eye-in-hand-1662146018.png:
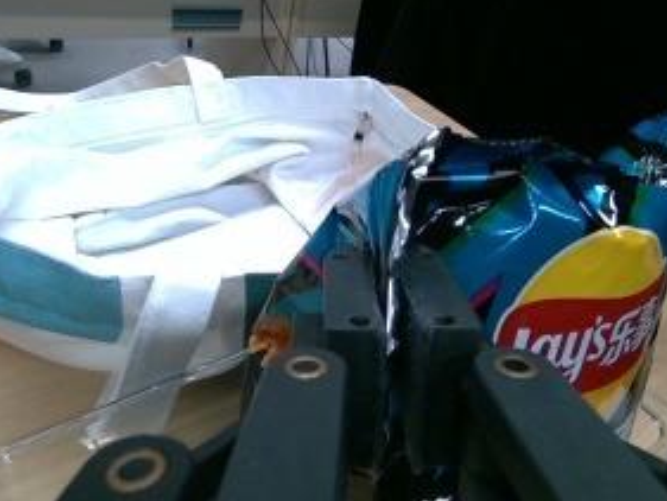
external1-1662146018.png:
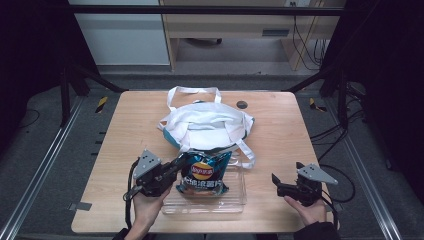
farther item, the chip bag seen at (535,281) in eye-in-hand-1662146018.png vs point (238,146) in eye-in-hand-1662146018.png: Point (238,146) in eye-in-hand-1662146018.png
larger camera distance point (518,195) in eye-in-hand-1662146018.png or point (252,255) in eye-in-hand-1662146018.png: Point (252,255) in eye-in-hand-1662146018.png
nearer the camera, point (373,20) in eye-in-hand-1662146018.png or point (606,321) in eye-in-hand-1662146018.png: Point (606,321) in eye-in-hand-1662146018.png
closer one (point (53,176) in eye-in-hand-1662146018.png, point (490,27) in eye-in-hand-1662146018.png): Point (53,176) in eye-in-hand-1662146018.png
